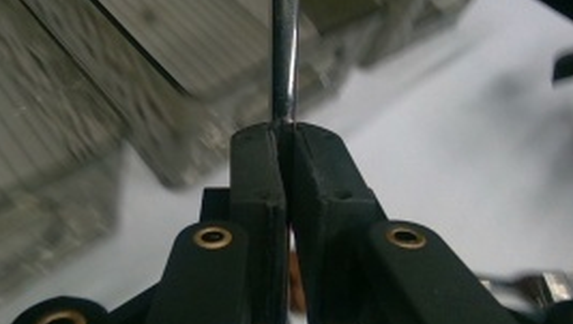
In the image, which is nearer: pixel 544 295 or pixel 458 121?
pixel 544 295

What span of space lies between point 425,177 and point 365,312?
250 millimetres

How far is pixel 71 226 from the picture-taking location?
0.188 m

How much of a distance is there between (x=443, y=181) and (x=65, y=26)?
252 mm

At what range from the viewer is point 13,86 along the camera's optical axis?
25.1 centimetres

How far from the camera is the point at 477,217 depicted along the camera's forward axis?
310 mm

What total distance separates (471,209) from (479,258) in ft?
0.114

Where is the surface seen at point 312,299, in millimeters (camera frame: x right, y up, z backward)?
(4, -24, -83)

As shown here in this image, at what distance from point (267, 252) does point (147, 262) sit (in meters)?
0.161

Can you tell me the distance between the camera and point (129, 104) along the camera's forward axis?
232mm

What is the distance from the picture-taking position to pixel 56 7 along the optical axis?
23.6 centimetres

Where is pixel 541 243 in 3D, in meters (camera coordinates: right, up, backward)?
(0.160, -0.051, -0.314)

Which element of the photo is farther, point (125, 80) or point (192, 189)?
point (192, 189)

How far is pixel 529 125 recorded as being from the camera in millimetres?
384

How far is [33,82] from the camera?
232 millimetres

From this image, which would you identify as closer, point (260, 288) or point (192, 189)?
point (260, 288)

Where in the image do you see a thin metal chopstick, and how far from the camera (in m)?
[284,5], 0.107 m

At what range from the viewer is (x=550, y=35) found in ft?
1.578
